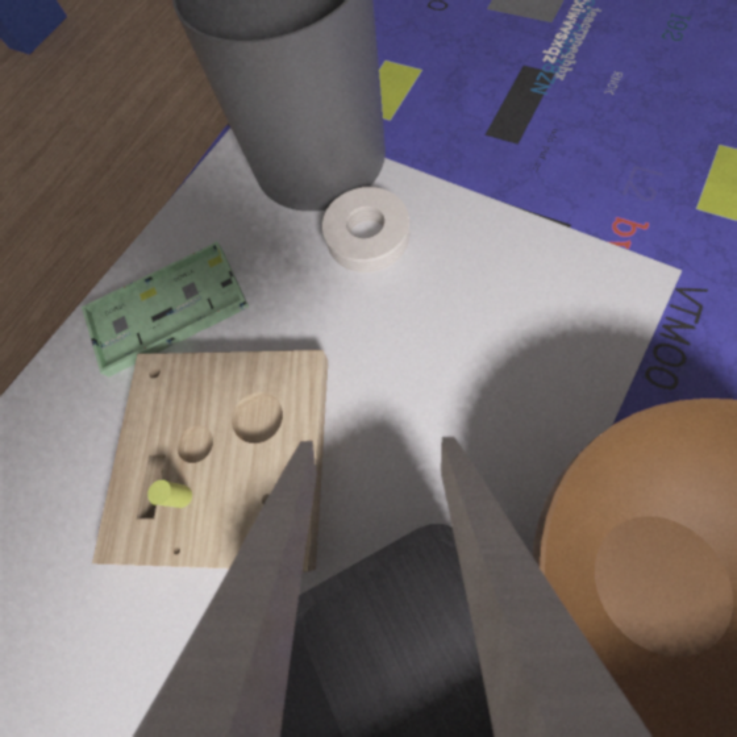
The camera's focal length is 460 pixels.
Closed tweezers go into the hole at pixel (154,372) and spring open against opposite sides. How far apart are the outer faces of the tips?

Around 9 mm.

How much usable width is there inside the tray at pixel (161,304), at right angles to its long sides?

Around 62 mm.

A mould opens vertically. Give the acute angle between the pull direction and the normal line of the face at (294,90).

Around 90°.

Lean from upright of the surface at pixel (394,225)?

Around 90°.

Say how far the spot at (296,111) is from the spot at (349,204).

Around 86 mm.

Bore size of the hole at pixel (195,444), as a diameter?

Around 27 mm.

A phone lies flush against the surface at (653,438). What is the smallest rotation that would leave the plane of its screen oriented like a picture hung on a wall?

Around 26°.

